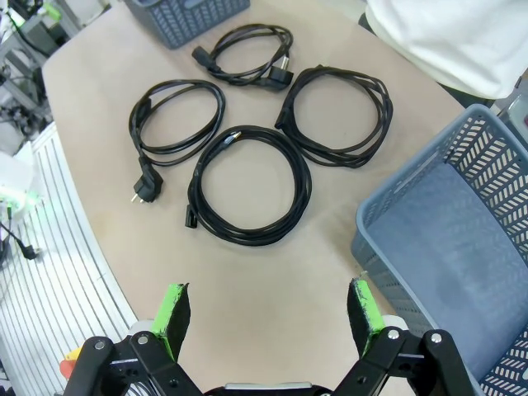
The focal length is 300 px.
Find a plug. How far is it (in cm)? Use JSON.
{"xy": [147, 187], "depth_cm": 39.5}
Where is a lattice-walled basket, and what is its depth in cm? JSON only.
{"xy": [440, 242], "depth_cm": 34.3}
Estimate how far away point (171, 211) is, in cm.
41.2
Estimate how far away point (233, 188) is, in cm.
40.9
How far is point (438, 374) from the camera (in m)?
0.070
